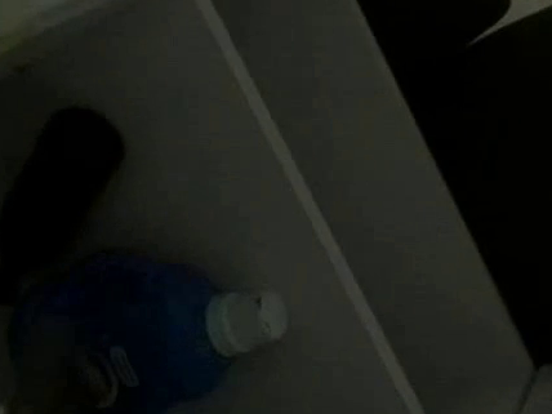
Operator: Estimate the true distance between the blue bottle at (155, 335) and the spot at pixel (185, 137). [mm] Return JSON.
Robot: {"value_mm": 82}
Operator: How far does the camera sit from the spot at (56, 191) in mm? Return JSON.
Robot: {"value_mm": 401}
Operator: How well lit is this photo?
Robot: It is very dark and underexposed.
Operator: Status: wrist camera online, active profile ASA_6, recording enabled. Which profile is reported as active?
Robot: ASA_6
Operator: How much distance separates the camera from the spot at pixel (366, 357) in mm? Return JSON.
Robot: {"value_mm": 376}
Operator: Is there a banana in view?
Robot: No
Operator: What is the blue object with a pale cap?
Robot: A bottle
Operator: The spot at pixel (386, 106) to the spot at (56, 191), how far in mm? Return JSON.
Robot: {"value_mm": 161}
